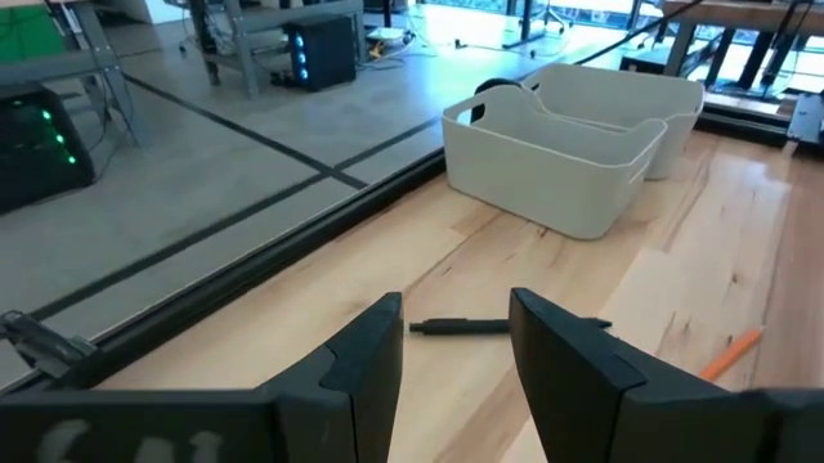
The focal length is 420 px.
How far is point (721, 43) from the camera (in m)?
2.791
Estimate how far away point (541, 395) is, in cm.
8.6
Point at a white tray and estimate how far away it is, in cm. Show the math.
Location: (556, 169)
Opposite edges: (444, 138), (639, 184)
Span in the image = sqrt((639 - 444)^2 + (184 - 138)^2) = 200 px
True span: about 18.4 cm
Distance = focal length * true span / span in the image = 420 * 18.4 / 200 = 38.6 cm
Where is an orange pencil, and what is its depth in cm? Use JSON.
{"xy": [748, 340], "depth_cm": 29.1}
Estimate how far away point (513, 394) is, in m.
0.261
